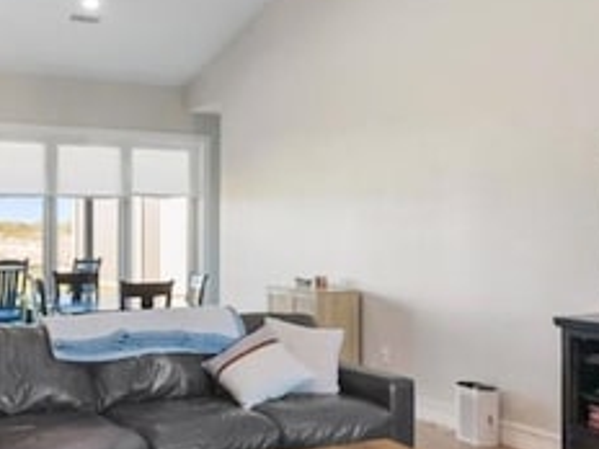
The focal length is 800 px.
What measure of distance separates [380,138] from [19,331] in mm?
3169

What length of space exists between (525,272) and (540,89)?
42.7 inches

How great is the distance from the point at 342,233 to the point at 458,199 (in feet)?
4.30

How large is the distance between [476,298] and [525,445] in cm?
96

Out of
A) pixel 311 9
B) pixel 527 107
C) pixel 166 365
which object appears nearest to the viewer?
pixel 166 365

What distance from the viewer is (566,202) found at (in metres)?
4.71

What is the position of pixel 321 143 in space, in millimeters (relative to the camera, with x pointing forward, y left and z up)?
(6756, -162, 666)

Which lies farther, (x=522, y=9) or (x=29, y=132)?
(x=29, y=132)

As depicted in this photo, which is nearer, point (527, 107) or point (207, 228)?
point (527, 107)

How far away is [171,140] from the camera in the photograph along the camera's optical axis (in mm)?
8774

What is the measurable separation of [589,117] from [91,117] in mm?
5270

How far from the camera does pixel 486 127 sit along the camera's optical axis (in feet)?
17.1

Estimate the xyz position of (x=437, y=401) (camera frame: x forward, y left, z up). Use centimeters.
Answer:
(550, -92, -121)

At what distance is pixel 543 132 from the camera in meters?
4.87

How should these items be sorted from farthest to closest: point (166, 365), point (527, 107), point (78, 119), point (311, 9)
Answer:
point (78, 119) > point (311, 9) > point (527, 107) > point (166, 365)

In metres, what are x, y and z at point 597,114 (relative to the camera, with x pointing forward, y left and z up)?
(4.58, -1.62, 0.59)

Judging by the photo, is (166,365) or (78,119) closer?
(166,365)

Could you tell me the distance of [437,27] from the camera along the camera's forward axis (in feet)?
18.3

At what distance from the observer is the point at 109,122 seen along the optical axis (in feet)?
27.5

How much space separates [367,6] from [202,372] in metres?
3.33

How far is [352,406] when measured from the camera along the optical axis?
3.89 meters

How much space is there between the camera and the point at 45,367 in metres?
3.82

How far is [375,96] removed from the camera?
6149mm
